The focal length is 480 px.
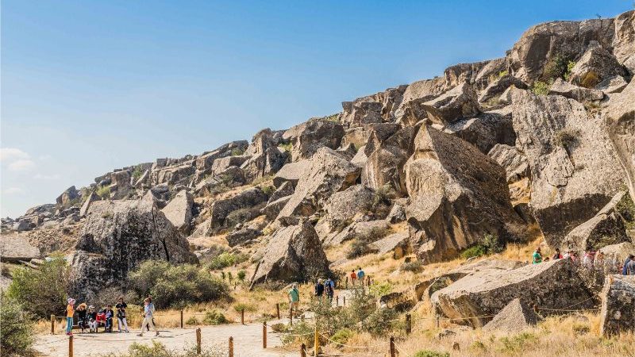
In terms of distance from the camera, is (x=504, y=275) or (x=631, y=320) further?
(x=504, y=275)

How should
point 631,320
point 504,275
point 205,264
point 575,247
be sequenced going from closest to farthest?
point 631,320 → point 504,275 → point 575,247 → point 205,264

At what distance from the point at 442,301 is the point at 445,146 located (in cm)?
1831

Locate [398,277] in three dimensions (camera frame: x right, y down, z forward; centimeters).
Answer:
(495, 601, 2909)

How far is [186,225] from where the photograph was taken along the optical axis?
72.9 m

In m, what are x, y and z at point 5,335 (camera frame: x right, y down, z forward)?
(-9.76, 4.92, 14.95)

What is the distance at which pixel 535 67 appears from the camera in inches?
2359

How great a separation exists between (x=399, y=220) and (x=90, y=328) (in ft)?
93.9

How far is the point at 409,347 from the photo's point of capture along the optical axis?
13.3 metres

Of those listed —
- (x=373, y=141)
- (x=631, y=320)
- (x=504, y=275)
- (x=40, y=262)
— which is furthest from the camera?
(x=373, y=141)

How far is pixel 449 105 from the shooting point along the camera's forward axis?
46.2 metres

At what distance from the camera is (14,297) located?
23656 mm

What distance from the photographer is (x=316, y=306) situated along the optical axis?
58.8ft

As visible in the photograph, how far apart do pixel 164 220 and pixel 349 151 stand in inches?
1866

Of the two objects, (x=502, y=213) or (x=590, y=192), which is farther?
(x=502, y=213)

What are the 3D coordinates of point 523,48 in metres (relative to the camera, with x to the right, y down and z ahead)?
(26.57, -16.74, 61.72)

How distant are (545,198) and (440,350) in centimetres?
1631

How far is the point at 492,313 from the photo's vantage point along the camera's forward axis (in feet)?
50.3

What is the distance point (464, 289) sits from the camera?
635 inches

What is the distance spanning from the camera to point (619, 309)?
11.7m

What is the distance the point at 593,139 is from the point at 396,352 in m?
19.7

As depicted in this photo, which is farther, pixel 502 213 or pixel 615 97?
pixel 502 213

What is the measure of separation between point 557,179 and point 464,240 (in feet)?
22.0
